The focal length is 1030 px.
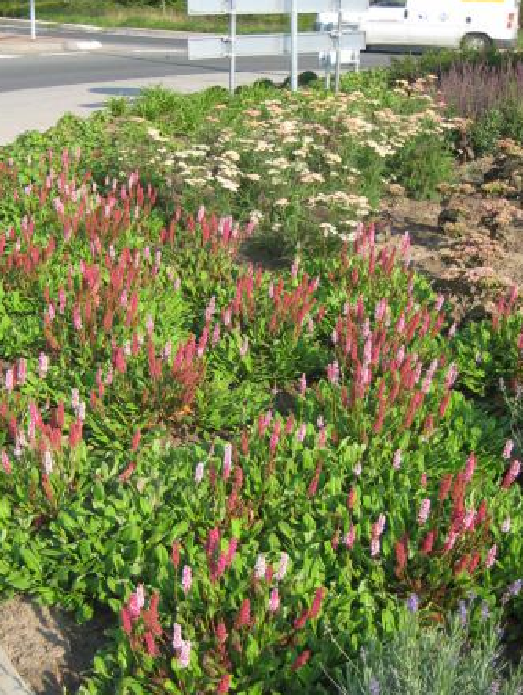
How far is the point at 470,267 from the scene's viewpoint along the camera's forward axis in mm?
6077

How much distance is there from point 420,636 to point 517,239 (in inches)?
202

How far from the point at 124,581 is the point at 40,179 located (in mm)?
5363

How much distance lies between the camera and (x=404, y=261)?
253 inches

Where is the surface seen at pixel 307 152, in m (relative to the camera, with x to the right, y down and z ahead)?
(0.33, -1.41, 7.53)

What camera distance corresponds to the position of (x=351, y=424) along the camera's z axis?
414 cm

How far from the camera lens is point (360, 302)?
4989 mm

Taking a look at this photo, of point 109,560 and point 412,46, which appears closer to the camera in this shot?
point 109,560

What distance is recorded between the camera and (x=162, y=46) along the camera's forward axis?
28572 millimetres

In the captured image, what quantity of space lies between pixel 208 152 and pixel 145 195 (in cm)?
103

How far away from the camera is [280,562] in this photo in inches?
120

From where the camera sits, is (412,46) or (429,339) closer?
(429,339)

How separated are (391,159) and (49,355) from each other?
15.6 feet

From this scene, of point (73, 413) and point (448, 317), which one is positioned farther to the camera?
point (448, 317)

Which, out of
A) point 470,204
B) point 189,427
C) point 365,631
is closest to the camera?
point 365,631

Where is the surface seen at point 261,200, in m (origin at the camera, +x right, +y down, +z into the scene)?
(0.00, -1.04, 7.32)

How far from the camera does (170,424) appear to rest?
14.7 feet

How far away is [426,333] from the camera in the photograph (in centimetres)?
495

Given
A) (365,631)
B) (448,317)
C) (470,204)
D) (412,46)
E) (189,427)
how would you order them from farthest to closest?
(412,46) → (470,204) → (448,317) → (189,427) → (365,631)

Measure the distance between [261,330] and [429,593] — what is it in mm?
2108

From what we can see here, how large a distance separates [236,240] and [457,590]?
3528mm

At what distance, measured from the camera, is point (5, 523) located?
358 centimetres

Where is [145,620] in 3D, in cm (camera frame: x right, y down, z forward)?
(-33, 77, 286)
